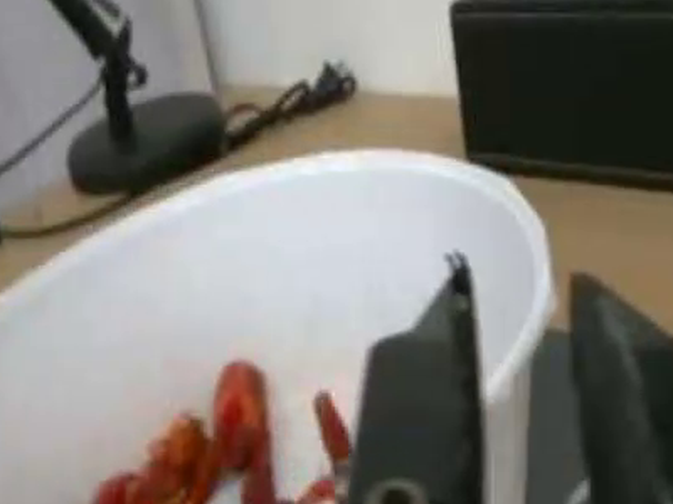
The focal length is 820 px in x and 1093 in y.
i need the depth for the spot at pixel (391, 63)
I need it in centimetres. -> 82.6 centimetres
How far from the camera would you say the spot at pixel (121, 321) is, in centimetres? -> 38.3 centimetres
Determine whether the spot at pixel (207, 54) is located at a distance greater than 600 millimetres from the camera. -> Yes
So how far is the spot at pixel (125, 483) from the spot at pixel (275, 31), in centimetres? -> 62.9 centimetres
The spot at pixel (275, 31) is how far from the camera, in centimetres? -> 93.7 centimetres
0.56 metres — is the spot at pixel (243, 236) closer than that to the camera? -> Yes
